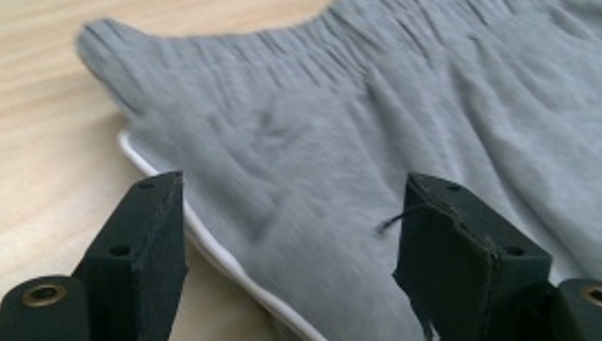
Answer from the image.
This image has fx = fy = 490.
<question>Please tell me whether the surface at [418, 201] or the surface at [362, 322] is farther from the camera.</question>
<answer>The surface at [362, 322].</answer>
<question>Depth reading at the surface at [199, 284]?</question>
<answer>16.5 cm.</answer>
<question>Tell me if the shorts located at [451, 121] is beyond 50 cm from the camera. (yes/no)</question>
<answer>No.</answer>
<question>Can you tell how far the surface at [197, 32] is from the camera?</question>
<answer>22.8 cm.</answer>
<question>Are the camera and the surface at [511, 3] separated by more than 10 cm? (yes/no)</question>
<answer>Yes.</answer>
<question>depth of the surface at [30, 219]</question>
<answer>16.1 cm.</answer>
<question>Could you tell me how far apart the surface at [496, 114] and the shorts located at [451, 121] really are?</question>
<answer>2.4 cm.</answer>
